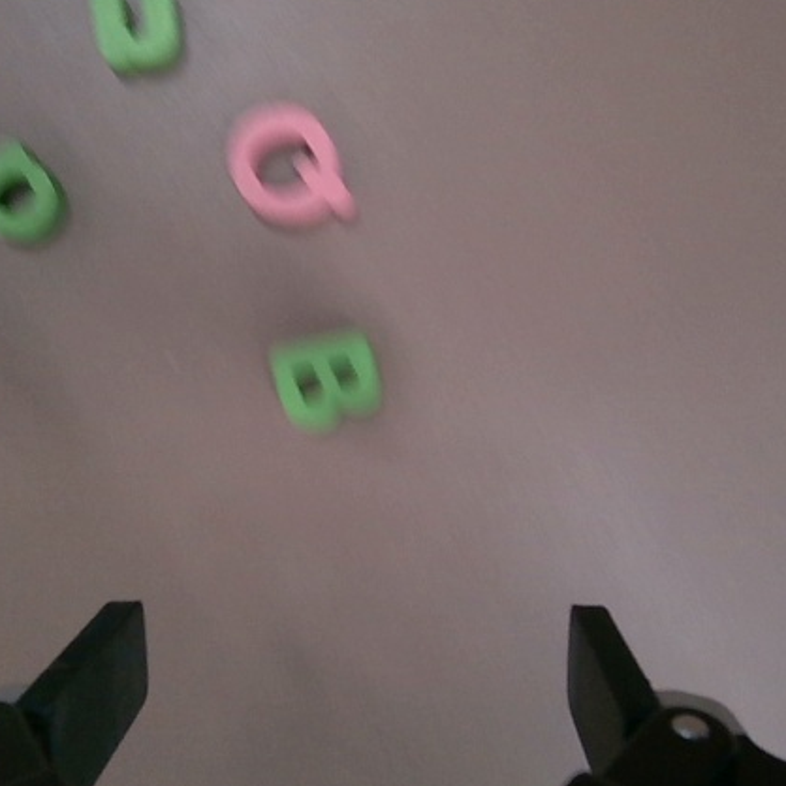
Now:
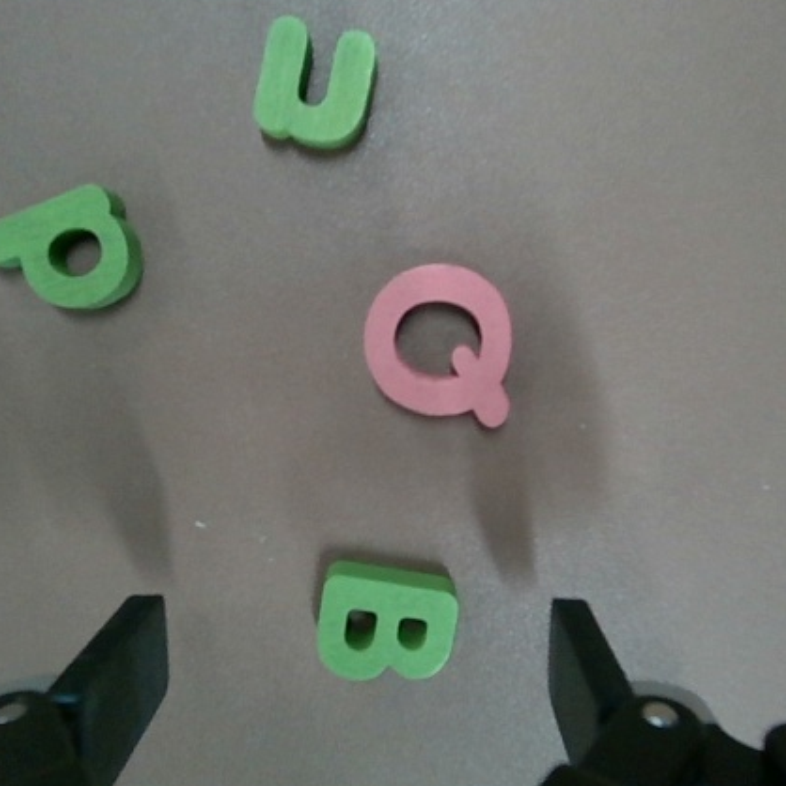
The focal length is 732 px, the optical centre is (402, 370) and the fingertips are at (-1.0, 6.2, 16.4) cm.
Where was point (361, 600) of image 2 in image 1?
[301, 365]
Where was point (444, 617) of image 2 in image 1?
[364, 356]
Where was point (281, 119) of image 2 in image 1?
[120, 52]
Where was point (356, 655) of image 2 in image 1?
[316, 411]
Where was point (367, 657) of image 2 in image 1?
[325, 409]
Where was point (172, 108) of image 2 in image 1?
[44, 74]
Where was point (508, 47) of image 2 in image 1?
out of view
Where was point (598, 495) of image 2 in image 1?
[446, 244]
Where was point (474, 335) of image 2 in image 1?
[309, 153]
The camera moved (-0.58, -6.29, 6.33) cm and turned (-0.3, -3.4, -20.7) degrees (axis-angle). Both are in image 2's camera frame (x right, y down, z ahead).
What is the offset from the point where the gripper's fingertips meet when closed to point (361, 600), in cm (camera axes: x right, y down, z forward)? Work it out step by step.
In image 1: (301, 365)
Lens distortion: small
Corrected for the turn = (301, 365) rotated by (0.3, 3.4, 20.7) degrees = (353, 334)
Parallax in y = 334 - 600 = -266 px
Pixels from centre = 334 - 370 = -36 px
Depth = (focal length * move down - pixels from centre * move ahead) / parallax = (732 * (-6.29) - (-36) * 6.33) / (-266) = (-4604.28 - (-227.88)) / (-266) = -4376.4 / (-266) = 16.5 cm
Right of the camera = (x - centre x) * depth / focal length = (361 - 402) * 16.5 / 732 = -0.9 cm
Down from the camera = (y - centre y) * depth / focal length = (600 - 370) * 16.5 / 732 = 5.2 cm
From the fingertips = (right, down, depth) - fingertips = (-0.9, 5.2, 16.5) - (-1.0, 6.2, 16.4) = (0.1, -1.0, 0.1) cm
Between the fingers? maybe
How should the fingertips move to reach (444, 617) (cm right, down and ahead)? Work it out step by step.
In image 1: (364, 356)
Lens distortion: small
Corrected for the turn = (364, 356) rotated by (0.3, 3.4, 20.7) degrees = (415, 348)
Parallax in y = 348 - 617 = -269 px
Pixels from centre = 348 - 370 = -22 px
Depth = (focal length * move down - pixels from centre * move ahead) / parallax = (732 * (-6.29) - (-22) * 6.33) / (-269) = (-4604.28 - (-139.26)) / (-269) = -4465.02 / (-269) = 16.6 cm
Right of the camera = (x - centre x) * depth / focal length = (444 - 402) * 16.6 / 732 = 1.0 cm
Down from the camera = (y - centre y) * depth / focal length = (617 - 370) * 16.6 / 732 = 5.6 cm
From the fingertips = (right, down, depth) - fingertips = (1.0, 5.6, 16.6) - (-1.0, 6.2, 16.4) = (2.0, -0.6, 0.2) cm
Between the fingers? maybe
